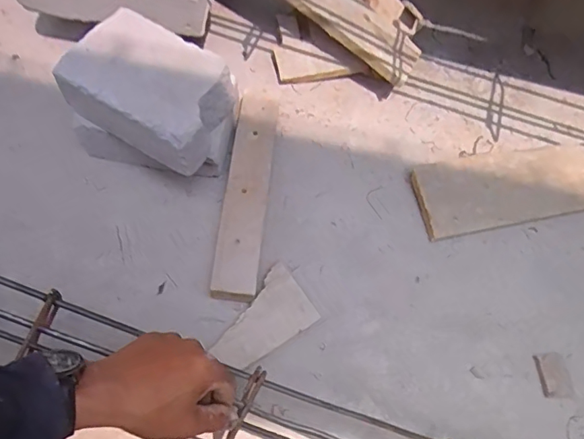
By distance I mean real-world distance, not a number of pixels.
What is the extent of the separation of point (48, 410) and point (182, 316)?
295mm

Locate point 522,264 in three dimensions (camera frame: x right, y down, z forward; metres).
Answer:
(0.320, 0.064, 0.715)

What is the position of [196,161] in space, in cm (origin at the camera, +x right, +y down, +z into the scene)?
(-11.9, -7.1, 62.9)

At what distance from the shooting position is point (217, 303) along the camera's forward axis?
64.0 cm

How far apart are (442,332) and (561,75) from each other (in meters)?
0.52

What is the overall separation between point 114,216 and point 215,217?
146 millimetres

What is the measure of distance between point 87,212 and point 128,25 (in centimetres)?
25.4

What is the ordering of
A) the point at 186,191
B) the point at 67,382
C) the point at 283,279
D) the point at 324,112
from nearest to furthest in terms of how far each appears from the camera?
the point at 67,382, the point at 283,279, the point at 186,191, the point at 324,112

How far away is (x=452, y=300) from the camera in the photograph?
0.68 metres

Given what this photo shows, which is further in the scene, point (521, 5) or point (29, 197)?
point (521, 5)

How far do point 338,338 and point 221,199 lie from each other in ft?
0.81

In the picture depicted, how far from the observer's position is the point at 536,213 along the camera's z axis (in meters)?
0.74

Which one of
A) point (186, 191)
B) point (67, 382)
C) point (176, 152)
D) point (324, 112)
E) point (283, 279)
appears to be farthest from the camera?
point (324, 112)

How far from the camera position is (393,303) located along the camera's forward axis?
0.66 meters

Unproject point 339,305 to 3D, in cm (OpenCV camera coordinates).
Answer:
(6.2, 11.2, 65.4)

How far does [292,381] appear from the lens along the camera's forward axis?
61.2cm

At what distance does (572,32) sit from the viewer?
2.819ft

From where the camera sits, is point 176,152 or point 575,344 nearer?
point 176,152

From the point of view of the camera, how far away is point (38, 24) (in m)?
0.82

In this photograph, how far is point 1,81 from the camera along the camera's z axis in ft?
2.51

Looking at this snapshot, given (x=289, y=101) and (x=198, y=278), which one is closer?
(x=198, y=278)

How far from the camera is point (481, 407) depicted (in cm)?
62.3

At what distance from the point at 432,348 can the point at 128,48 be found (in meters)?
0.54
